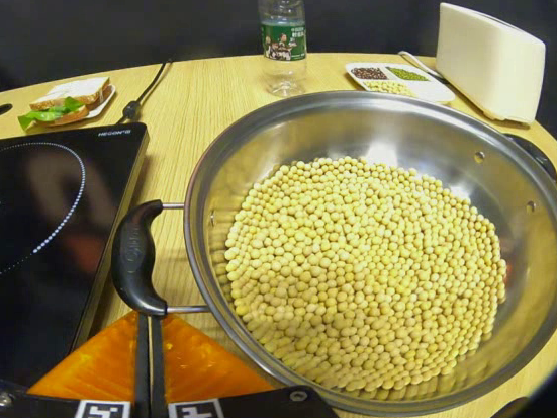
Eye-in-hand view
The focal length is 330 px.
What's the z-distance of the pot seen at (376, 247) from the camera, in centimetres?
23.0
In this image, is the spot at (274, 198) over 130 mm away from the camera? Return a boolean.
true
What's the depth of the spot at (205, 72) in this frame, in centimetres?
51.0
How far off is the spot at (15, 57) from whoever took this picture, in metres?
0.480
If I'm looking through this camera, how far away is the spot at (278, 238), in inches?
9.1
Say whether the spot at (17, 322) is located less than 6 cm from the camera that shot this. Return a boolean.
false
